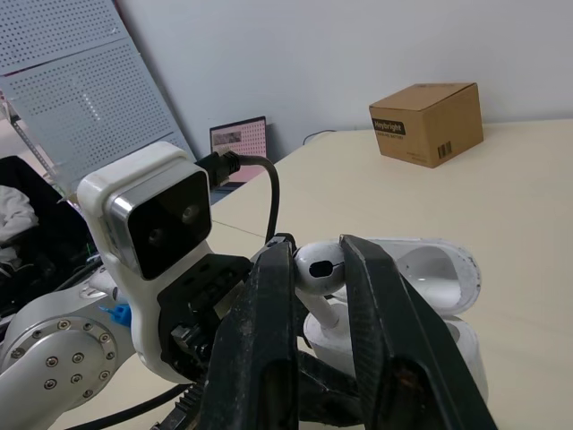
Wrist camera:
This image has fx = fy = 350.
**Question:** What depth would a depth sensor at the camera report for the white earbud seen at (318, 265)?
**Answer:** 9.6 centimetres

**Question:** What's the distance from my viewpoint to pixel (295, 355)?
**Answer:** 6.1 centimetres

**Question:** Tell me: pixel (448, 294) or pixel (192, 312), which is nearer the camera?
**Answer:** pixel (448, 294)

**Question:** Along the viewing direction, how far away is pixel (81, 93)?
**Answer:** 124.4 centimetres

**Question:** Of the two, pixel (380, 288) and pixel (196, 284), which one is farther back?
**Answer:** pixel (196, 284)

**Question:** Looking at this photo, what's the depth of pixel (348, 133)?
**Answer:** 78.5 centimetres

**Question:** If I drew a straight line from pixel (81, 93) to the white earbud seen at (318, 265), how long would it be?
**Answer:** 144.9 centimetres

